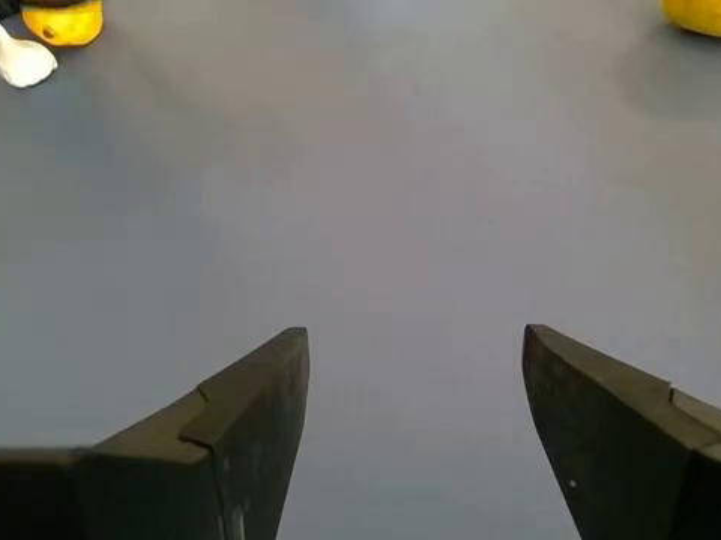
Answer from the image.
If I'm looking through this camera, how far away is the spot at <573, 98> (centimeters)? 26.5 centimeters or so.
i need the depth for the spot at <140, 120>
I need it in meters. Roughly 0.310 meters.
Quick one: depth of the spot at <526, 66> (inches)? Close to 11.3 inches.
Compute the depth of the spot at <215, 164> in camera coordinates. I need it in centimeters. Depth: 27.7 centimeters.
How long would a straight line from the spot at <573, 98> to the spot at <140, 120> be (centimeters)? 26.1 centimeters
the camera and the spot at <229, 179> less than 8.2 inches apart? no
